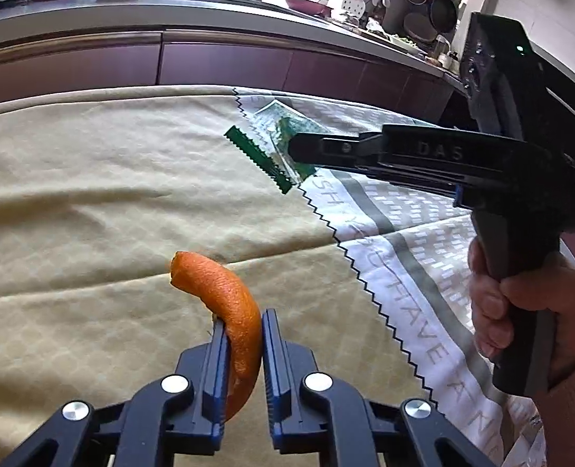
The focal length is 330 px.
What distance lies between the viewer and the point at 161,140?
0.27 m

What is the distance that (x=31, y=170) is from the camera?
0.620 ft

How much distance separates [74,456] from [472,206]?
0.19 m

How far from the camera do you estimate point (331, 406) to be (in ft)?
0.23

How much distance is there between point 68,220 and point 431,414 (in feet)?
0.69

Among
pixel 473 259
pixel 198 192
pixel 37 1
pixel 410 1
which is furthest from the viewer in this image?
pixel 410 1

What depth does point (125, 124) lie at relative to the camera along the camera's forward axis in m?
0.27

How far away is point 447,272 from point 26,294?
0.31 m

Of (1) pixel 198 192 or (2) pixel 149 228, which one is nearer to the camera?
(2) pixel 149 228

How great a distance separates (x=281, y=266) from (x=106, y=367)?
123 mm

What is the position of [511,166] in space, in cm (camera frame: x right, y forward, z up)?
(9.8, 11.4, 2.8)

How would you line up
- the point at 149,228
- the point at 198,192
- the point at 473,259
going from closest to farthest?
the point at 473,259 < the point at 149,228 < the point at 198,192

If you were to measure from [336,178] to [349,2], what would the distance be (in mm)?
1495

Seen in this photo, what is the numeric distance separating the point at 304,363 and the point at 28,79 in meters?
0.57

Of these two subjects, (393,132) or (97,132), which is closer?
(393,132)

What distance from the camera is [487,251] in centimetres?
15.7

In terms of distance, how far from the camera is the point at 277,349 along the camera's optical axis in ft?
0.32

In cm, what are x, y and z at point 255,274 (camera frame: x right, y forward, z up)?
(-1.9, 19.7, -2.5)

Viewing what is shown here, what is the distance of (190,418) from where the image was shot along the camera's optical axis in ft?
0.23

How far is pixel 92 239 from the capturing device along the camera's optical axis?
6.69 inches

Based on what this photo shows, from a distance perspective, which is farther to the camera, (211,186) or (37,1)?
(37,1)

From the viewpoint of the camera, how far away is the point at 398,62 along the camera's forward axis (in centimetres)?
104.0

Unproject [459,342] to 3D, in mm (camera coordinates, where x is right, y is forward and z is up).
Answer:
(134, 213, -81)
